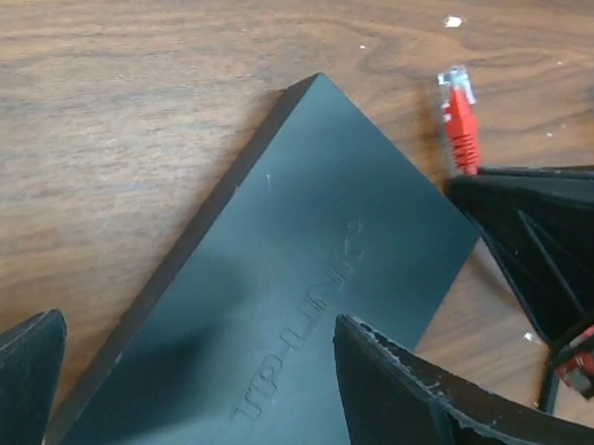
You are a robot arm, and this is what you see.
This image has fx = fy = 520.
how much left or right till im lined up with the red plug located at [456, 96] right: 4.2 inches
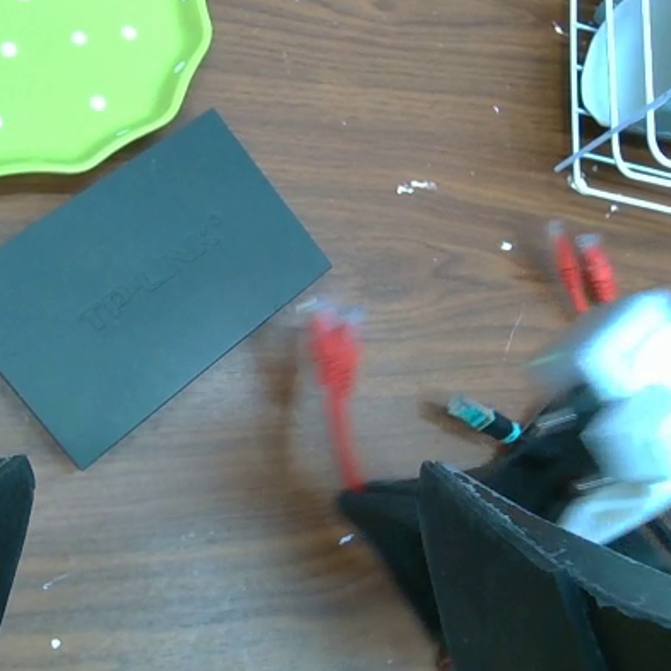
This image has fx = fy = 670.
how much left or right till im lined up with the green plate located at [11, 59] left: 4.3 inches
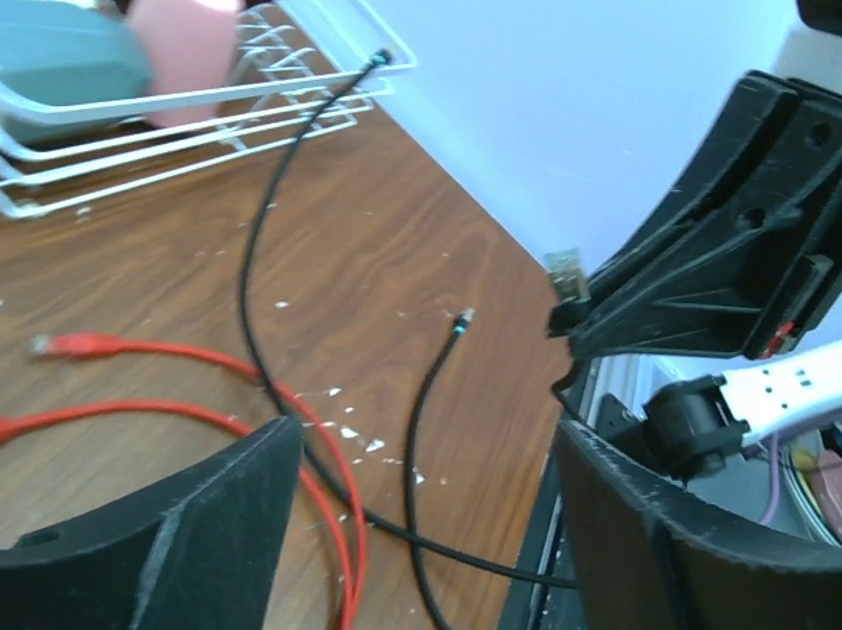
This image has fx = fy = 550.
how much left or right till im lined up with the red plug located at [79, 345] left: 8.5 inches
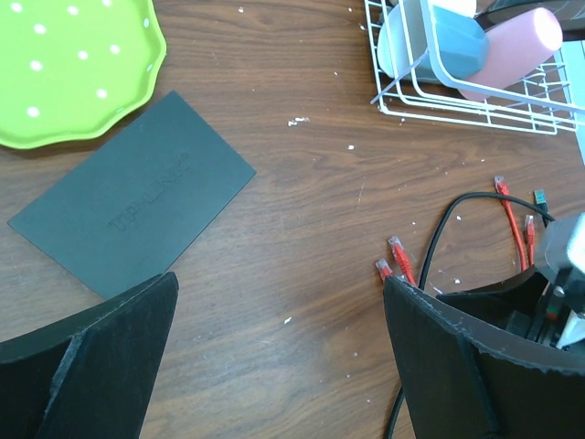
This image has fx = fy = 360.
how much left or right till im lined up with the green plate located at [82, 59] left: 6.5 inches
